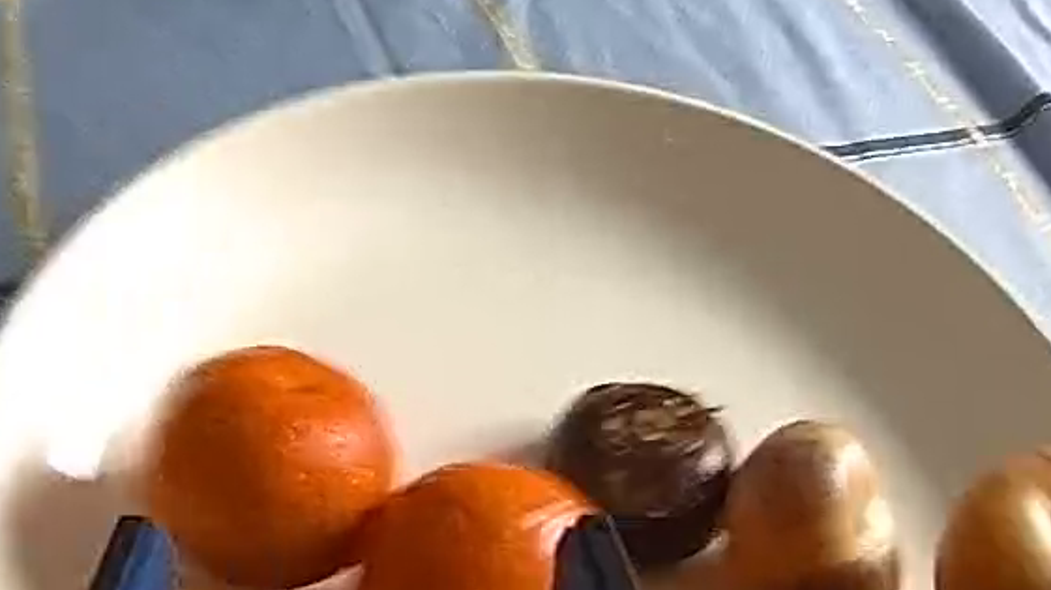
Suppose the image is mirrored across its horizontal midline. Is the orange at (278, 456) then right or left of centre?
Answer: Left.
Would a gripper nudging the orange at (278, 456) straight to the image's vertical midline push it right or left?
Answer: Right.
